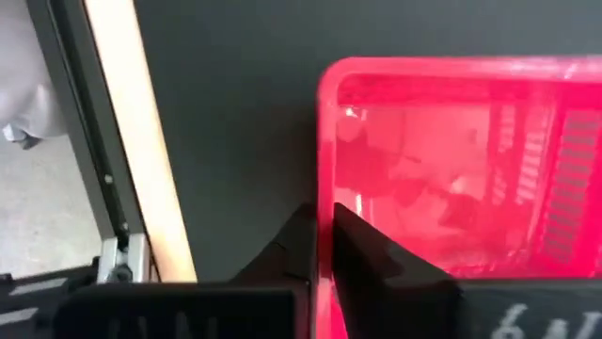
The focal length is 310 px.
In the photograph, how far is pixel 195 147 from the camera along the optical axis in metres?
0.179

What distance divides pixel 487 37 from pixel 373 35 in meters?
0.067

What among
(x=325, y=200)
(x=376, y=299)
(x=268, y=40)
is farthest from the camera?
(x=268, y=40)

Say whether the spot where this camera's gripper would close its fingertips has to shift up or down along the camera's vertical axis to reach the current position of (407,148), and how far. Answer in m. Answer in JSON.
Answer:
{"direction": "up", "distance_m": 0.031}

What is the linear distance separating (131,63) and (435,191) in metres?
0.188

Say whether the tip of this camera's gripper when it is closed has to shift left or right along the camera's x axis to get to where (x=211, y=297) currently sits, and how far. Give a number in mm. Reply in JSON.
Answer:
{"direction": "left", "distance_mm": 20}

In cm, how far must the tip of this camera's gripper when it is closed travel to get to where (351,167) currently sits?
7.3

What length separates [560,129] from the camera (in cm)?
17.9

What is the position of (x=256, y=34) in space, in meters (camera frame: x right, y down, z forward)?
(-0.023, -0.072, 0.163)

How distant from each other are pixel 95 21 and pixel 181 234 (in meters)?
0.126

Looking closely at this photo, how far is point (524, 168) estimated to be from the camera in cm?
18.2

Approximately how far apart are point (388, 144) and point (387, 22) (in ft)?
0.219

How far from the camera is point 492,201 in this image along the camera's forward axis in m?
0.187

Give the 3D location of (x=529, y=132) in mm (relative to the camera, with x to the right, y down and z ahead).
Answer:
(134, -22, 177)

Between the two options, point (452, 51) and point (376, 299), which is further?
point (452, 51)

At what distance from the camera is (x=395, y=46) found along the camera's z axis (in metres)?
0.171

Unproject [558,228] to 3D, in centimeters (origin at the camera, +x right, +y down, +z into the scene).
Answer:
(15.5, 3.5, 18.2)

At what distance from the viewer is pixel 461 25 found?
0.170 metres

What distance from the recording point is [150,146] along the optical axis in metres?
0.177

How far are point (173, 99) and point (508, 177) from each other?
20.2 cm

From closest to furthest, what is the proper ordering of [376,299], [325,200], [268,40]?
[376,299] < [325,200] < [268,40]

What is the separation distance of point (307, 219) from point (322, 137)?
0.95 inches

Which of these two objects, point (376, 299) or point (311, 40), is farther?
point (311, 40)

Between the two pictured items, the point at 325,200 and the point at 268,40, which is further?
the point at 268,40

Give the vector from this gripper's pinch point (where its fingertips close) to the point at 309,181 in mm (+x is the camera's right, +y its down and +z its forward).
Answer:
(-4, -12, 81)

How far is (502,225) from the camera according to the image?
18.9 cm

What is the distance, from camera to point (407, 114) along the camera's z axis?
0.563ft
